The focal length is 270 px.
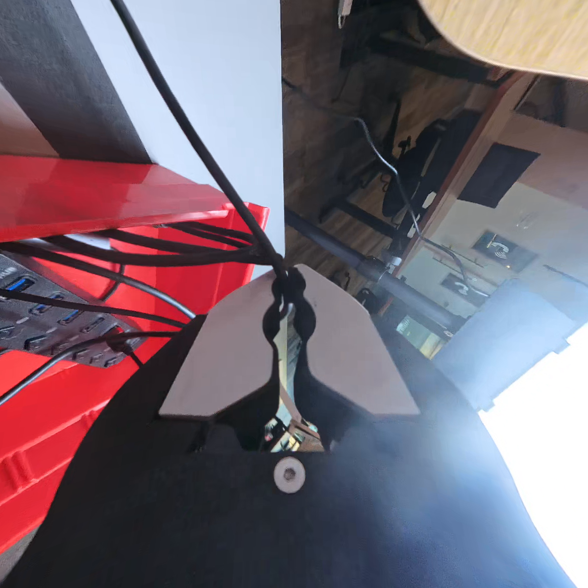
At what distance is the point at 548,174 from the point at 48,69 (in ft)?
15.503

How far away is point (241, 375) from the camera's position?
7.4cm

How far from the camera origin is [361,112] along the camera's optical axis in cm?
167.5

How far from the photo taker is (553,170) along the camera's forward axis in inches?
127.54

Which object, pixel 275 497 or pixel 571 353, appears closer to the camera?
pixel 275 497

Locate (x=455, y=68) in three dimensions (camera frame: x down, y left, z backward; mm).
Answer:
(-1035, -739, -1209)

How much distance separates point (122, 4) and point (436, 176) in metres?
1.721

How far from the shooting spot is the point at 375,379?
7.3 cm

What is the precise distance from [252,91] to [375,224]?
204.3 centimetres

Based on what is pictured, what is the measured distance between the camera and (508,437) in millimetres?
294

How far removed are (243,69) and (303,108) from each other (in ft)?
4.220

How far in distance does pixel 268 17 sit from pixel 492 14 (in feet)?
0.670

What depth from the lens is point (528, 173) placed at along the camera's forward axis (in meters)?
3.386

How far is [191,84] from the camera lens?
0.184m

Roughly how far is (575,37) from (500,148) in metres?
2.129

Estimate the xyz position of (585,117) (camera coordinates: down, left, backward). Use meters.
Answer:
(-1.885, -3.106, -2.847)

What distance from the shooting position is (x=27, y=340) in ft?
0.527

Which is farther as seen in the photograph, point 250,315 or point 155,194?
point 155,194

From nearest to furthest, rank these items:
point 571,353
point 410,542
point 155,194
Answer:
point 410,542
point 155,194
point 571,353

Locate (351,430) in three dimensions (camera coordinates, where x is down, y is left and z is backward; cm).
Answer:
(3.1, -1.3, -6.1)

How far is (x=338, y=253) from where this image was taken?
0.421m

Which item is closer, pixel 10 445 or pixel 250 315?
pixel 250 315

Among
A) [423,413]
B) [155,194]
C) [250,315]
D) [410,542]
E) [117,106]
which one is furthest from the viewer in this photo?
[117,106]
